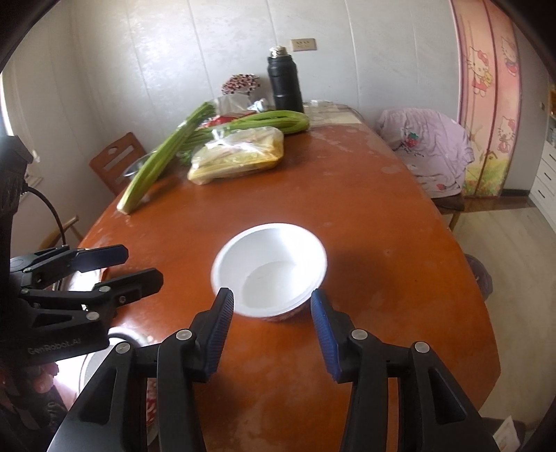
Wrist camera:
Along the viewing direction, how far away is the surface at (x=384, y=193), in inches?
=> about 12.8 in
Less than 4.2 in between the lens and the bowl at pixel (x=270, y=269)? True or false?
=> false
How far off is the surface at (x=233, y=149) from whoever took this picture, in inches?
=> about 17.2 in
What's the camera's distance to the surface at (x=397, y=298), in inches?
=> about 7.8 in
Which sits closer to the camera, the surface at (x=218, y=325) or the surface at (x=288, y=346), in this frame?
=> the surface at (x=218, y=325)
Depth order question: does the surface at (x=188, y=352) come after the surface at (x=416, y=290) going away from the camera? True or false?
=> false
Using depth, how far is the bowl at pixel (x=270, y=269) from the surface at (x=397, y=298), in inches?
=> about 5.9 in
